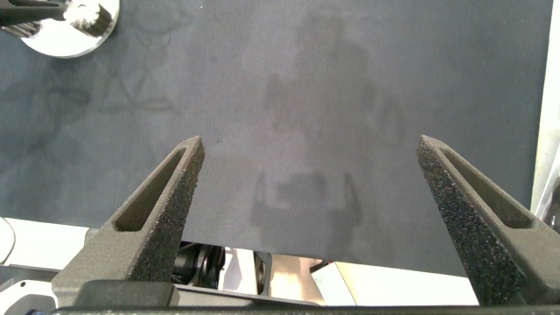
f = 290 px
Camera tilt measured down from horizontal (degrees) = 86
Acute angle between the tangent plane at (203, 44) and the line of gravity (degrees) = 90
